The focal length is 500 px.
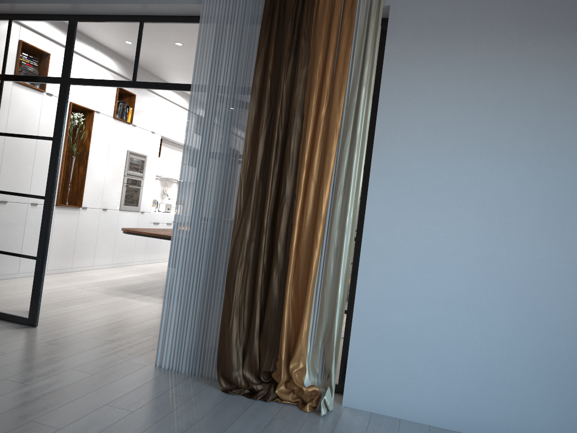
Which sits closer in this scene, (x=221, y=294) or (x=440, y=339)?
(x=440, y=339)

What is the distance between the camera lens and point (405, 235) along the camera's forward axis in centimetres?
327

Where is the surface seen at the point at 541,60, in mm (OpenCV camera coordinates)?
(1573, -892, 3109)

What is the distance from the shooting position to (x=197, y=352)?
357 centimetres

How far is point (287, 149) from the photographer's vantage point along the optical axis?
339 cm

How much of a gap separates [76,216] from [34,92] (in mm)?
3200

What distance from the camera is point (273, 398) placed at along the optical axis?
10.6ft

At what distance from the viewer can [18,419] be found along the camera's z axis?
2554 millimetres

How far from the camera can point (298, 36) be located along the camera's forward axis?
3.47 meters

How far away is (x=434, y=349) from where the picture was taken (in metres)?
3.18

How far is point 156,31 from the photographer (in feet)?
13.5

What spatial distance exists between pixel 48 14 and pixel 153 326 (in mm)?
2969

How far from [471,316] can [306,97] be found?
1789 millimetres

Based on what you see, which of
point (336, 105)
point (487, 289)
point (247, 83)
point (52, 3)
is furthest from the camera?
point (52, 3)

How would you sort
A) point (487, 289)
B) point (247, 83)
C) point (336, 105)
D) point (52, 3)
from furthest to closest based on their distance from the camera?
1. point (52, 3)
2. point (247, 83)
3. point (336, 105)
4. point (487, 289)

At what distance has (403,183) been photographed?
10.8 ft

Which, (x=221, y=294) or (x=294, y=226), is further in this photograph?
(x=221, y=294)

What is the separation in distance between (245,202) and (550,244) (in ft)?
6.35

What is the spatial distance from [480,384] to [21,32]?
467cm

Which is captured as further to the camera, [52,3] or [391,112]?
[52,3]

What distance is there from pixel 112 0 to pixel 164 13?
409 mm

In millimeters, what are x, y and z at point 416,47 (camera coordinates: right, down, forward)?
(848, -1034, 3319)

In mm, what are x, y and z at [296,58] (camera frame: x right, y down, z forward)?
(57, -1001, 3463)
